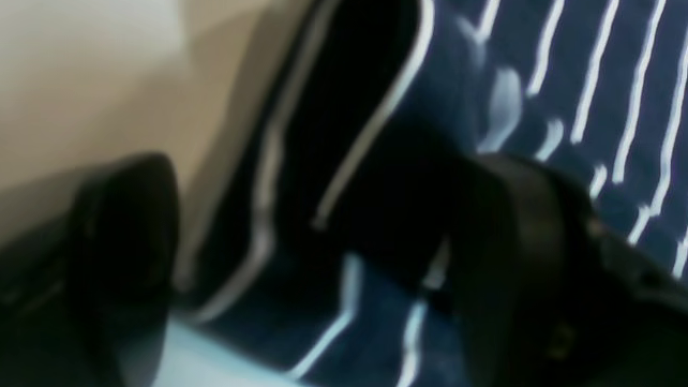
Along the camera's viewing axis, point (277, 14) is 12.8 centimeters out.
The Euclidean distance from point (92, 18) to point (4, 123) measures 2.5 centimeters.
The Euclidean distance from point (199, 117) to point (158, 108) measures 0.9 centimeters.
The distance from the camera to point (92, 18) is 10.5 centimeters.
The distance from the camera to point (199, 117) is 11.5 centimeters.
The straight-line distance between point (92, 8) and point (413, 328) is 9.4 centimeters.
